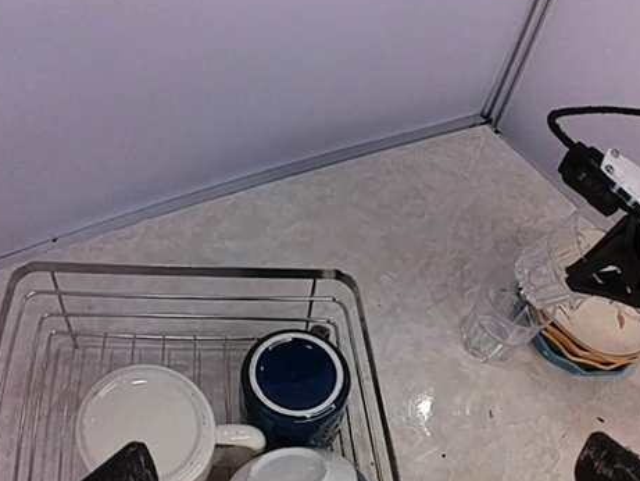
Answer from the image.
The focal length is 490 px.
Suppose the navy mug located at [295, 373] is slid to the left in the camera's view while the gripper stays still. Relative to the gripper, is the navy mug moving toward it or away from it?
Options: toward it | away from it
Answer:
away from it
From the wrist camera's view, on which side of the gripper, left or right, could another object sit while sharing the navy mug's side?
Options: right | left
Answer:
left
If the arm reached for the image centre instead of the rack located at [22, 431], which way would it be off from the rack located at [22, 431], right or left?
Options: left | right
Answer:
right
